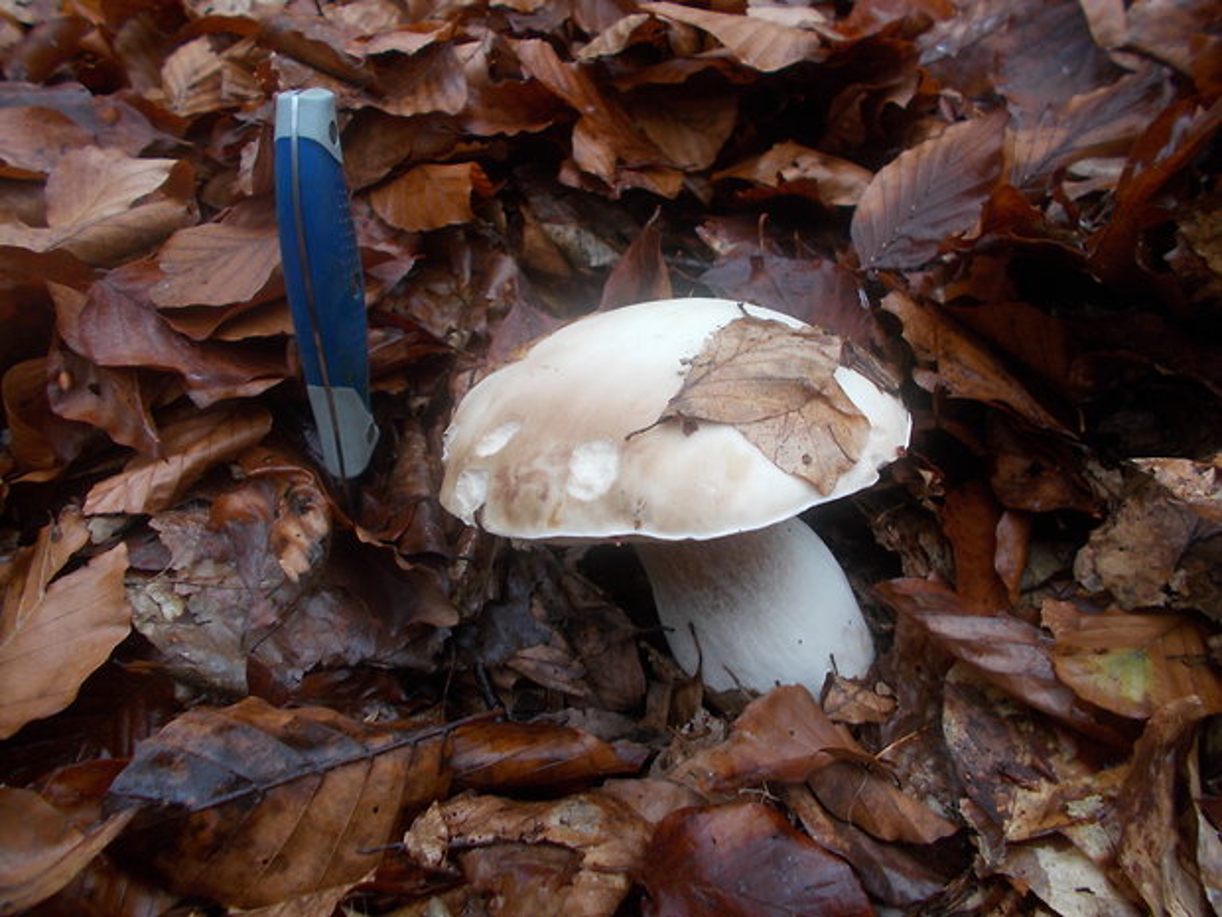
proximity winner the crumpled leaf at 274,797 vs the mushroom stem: The crumpled leaf.
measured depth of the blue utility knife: 26.4 cm.
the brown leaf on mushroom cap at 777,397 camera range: 24.1 cm.
